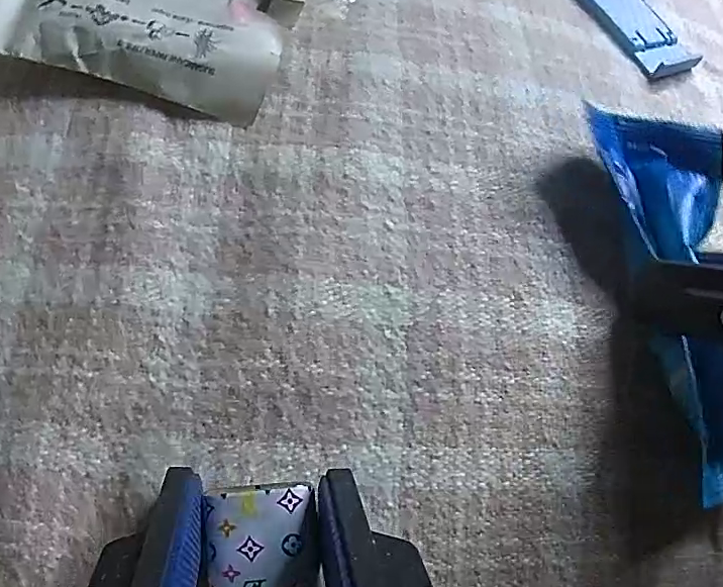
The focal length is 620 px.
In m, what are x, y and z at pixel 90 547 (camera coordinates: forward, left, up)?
(0.109, 0.053, -0.051)

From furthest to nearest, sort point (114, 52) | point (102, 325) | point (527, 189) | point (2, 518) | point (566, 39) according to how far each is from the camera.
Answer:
point (566, 39), point (527, 189), point (114, 52), point (102, 325), point (2, 518)

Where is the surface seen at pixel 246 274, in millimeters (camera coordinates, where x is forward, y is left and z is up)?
(141, 26, 4)

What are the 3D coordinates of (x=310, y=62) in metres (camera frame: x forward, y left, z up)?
(0.173, 0.013, 0.068)

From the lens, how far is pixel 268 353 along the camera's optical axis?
5.29 inches

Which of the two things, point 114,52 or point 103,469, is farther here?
point 114,52

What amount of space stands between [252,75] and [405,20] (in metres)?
0.062

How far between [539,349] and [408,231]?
4.4 cm

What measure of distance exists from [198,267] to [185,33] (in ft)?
0.228

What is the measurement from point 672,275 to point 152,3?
0.159 metres

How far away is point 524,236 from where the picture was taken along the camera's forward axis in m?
0.164

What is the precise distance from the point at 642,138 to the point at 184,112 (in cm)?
13.4

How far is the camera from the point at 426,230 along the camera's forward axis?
15.7cm

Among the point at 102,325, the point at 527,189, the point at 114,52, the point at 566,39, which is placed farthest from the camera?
the point at 566,39

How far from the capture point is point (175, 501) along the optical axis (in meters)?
0.099

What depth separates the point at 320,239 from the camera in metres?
0.149

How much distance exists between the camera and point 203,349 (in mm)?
131

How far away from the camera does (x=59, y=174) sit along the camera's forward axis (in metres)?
0.141

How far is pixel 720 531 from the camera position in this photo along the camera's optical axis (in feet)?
0.468

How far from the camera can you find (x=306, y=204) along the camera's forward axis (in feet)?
0.499

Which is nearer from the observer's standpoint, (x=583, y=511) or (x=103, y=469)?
(x=103, y=469)

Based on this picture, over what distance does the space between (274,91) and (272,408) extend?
0.089 meters

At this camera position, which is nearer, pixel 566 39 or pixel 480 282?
pixel 480 282
